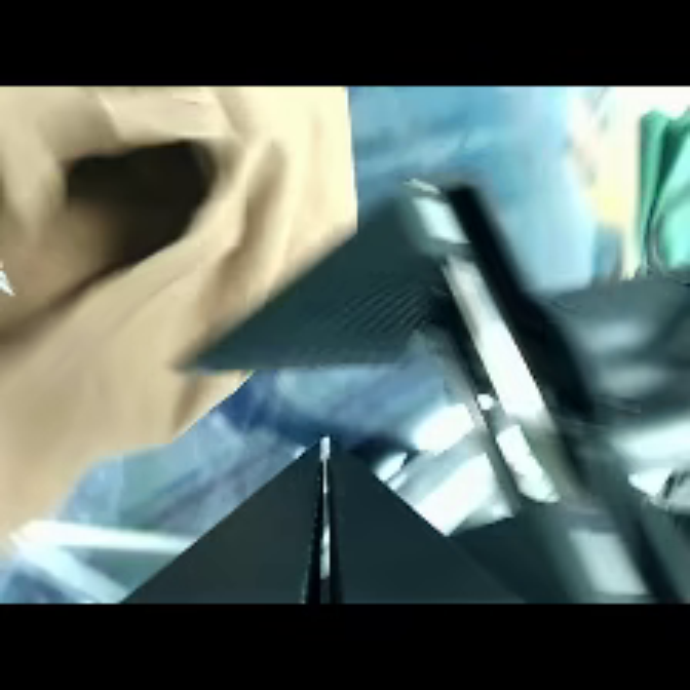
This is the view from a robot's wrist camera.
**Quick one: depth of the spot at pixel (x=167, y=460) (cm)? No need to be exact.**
38 cm

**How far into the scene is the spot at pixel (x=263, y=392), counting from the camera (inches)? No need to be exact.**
17 in

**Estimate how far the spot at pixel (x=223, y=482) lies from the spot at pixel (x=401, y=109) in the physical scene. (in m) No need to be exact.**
0.27 m

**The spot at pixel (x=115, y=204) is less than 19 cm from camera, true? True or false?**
false

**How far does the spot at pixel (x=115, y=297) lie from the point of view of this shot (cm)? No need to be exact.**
35 cm

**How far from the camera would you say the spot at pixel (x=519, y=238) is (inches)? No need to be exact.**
24 in

